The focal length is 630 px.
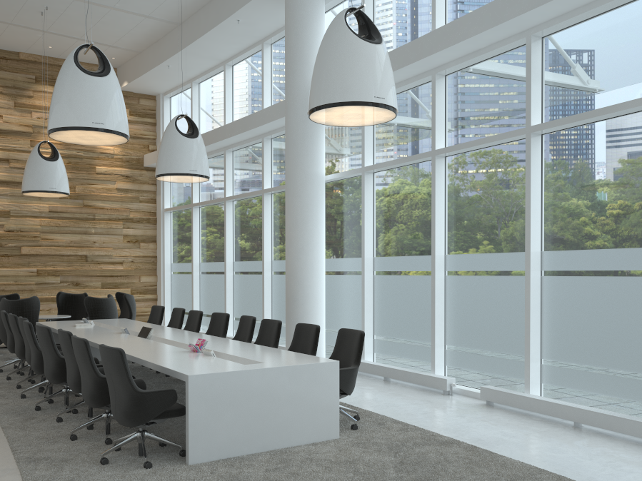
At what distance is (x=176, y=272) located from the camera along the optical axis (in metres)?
16.0

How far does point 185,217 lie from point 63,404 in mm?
8837

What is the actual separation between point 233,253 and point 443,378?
273 inches

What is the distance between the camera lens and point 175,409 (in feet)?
16.9

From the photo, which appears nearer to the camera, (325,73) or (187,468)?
(187,468)

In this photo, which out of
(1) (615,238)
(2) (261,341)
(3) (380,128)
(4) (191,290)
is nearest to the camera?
(1) (615,238)

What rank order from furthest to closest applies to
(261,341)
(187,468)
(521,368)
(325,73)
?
(261,341) > (521,368) > (325,73) > (187,468)

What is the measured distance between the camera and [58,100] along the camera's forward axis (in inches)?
270

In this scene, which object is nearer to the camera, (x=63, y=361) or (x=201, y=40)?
(x=63, y=361)

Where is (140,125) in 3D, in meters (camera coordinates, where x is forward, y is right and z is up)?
(16.36, -4.63, 2.93)

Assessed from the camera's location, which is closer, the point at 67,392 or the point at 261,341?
the point at 67,392

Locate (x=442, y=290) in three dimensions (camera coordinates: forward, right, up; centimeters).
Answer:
(856, 164, -68)

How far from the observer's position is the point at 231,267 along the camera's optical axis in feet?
45.3

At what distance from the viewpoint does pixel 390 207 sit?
963cm

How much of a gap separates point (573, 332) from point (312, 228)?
4583 mm

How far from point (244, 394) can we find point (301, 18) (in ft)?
23.0

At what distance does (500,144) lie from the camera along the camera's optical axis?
783 cm

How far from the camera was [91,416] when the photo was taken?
21.6 feet

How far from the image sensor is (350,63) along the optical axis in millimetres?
5924

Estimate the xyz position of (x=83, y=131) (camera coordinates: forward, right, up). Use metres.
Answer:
(6.87, -2.57, 1.17)

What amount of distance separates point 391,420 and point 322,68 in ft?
11.8

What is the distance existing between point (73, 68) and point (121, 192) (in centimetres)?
939

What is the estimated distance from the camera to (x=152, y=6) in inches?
491
